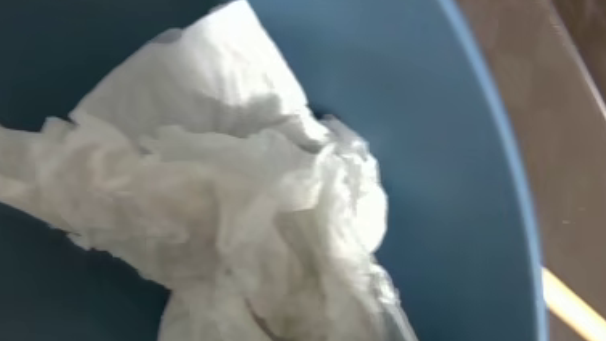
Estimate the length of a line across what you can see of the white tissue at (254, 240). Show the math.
True span ≈ 5.4 cm
Opposite edges: (159, 332), (360, 139)
Apparent span = sqrt((360 - 159)^2 + (332 - 139)^2) = 279 px
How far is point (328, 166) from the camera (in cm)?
8.7
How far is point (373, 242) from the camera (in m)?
0.091
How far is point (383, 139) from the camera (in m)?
0.087
